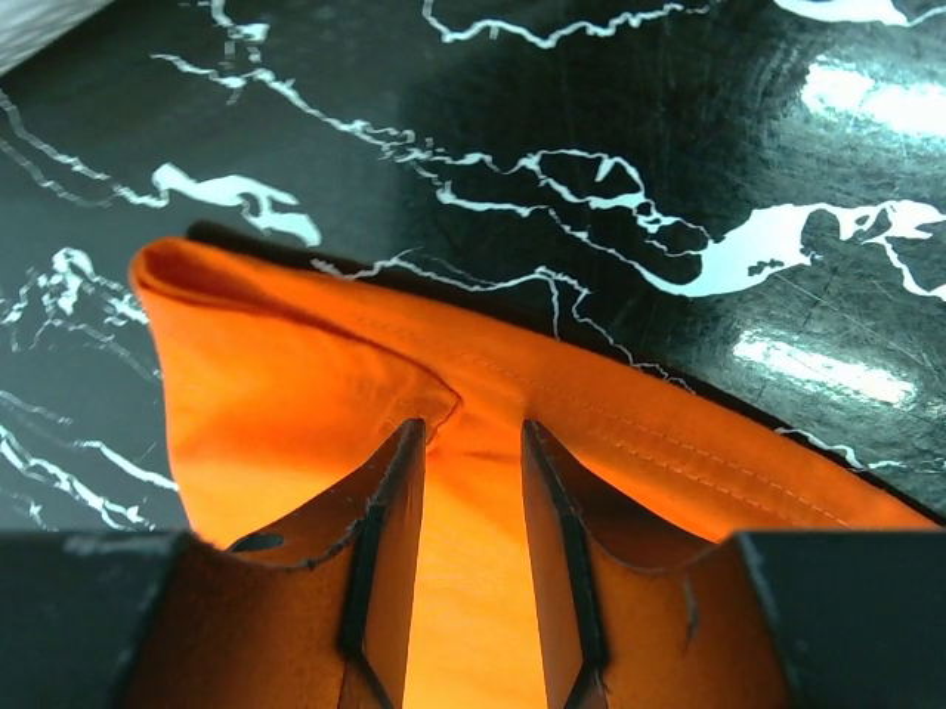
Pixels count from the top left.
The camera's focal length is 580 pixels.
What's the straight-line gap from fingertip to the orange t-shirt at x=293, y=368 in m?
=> 0.058
